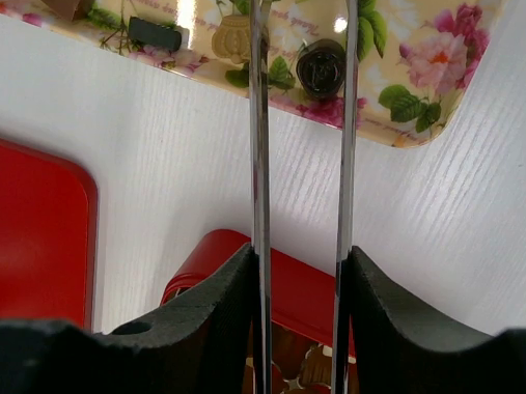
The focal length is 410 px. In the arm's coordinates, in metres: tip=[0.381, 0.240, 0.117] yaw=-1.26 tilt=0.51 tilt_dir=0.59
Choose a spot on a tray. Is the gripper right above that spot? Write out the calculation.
Tray: pixel (430, 9)
Where the gripper would land: (329, 172)
Offset right in the picture ≈ 0.047 m
Offset up in the picture ≈ 0.087 m
Picture right, in the arm's axes = (cos(yaw), sin(yaw)) = (cos(-1.26), sin(-1.26)) = (0.306, -0.952)
Picture up, in the arm's axes = (-sin(yaw), cos(yaw)) = (0.952, 0.306)
Move = offset right × picture right + offset up × picture up = 0.047 × (0.306, -0.952) + 0.087 × (0.952, 0.306) = (0.097, -0.018) m
New position = tip + move = (0.381, 0.240) + (0.097, -0.018) = (0.478, 0.222) m
Distance to move = √(0.097² + (-0.018)²) = 0.099 m
Lined up (within 0.02 m)? 0.099 ≥ 0.02, so no
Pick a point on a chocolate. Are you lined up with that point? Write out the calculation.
Chocolate: pixel (151, 33)
Where the gripper would land: (329, 172)
Offset right in the picture ≈ -0.095 m
Offset up in the picture ≈ 0.075 m
Picture right, in the arm's axes = (cos(yaw), sin(yaw)) = (cos(-1.26), sin(-1.26)) = (0.306, -0.952)
Picture up, in the arm's axes = (-sin(yaw), cos(yaw)) = (0.952, 0.306)
Move = offset right × picture right + offset up × picture up = -0.095 × (0.306, -0.952) + 0.075 × (0.952, 0.306) = (0.042, 0.113) m
New position = tip + move = (0.381, 0.240) + (0.042, 0.113) = (0.423, 0.353) m
Distance to move = √(0.042² + 0.113²) = 0.121 m
Lined up (within 0.02 m)? 0.121 ≥ 0.02, so no
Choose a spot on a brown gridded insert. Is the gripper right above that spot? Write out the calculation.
Brown gridded insert: pixel (301, 365)
Where the gripper would land: (329, 172)
Offset right in the picture ≈ -0.010 m
Offset up in the picture ≈ -0.112 m
Picture right, in the arm's axes = (cos(yaw), sin(yaw)) = (cos(-1.26), sin(-1.26)) = (0.306, -0.952)
Picture up, in the arm's axes = (-sin(yaw), cos(yaw)) = (0.952, 0.306)
Move = offset right × picture right + offset up × picture up = -0.010 × (0.306, -0.952) + (-0.112) × (0.952, 0.306) = (-0.110, -0.025) m
New position = tip + move = (0.381, 0.240) + (-0.110, -0.025) = (0.271, 0.215) m
Distance to move = √((-0.110)² + (-0.025)²) = 0.113 m
Lined up (within 0.02 m)? 0.113 ≥ 0.02, so no
